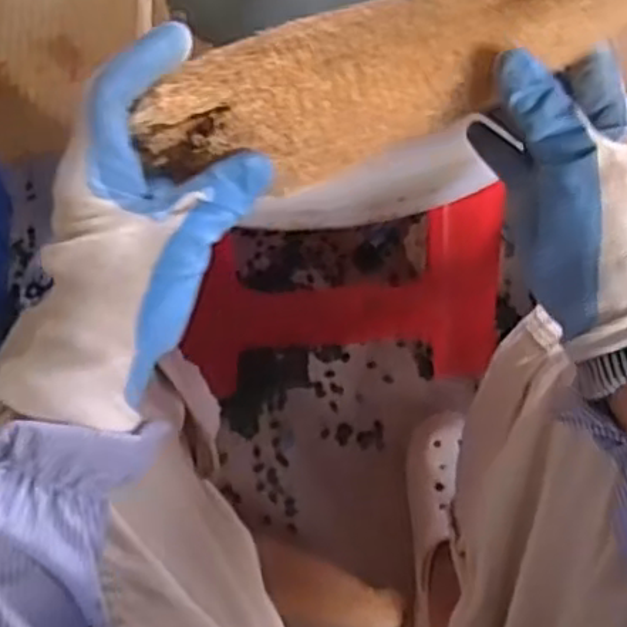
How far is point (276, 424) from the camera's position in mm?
936

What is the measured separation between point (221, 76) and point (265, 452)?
2.004 ft

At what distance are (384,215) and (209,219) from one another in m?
0.164

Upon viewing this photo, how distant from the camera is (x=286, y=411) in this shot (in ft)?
3.087

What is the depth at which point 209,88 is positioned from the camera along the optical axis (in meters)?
0.372

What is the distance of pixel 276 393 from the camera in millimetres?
951

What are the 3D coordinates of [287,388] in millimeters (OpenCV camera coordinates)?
(-27, 82, 951)

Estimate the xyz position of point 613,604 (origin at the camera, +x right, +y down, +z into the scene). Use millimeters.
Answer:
(152, 146, 425)

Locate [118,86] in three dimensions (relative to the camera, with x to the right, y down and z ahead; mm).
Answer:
(-84, -99, 360)

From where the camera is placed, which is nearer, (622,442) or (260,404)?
(622,442)

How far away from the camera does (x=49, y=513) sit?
34.7cm

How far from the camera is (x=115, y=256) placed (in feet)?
1.152

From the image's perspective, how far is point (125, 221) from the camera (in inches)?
14.09

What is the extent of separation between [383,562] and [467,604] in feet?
1.234

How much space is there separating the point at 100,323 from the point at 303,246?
689mm

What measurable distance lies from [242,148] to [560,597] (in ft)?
0.957

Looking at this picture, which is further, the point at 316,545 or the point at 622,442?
the point at 316,545

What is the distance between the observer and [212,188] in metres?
0.362

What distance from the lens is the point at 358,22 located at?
0.382 meters

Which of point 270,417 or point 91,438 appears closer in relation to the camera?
point 91,438

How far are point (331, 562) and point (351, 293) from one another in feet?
0.904
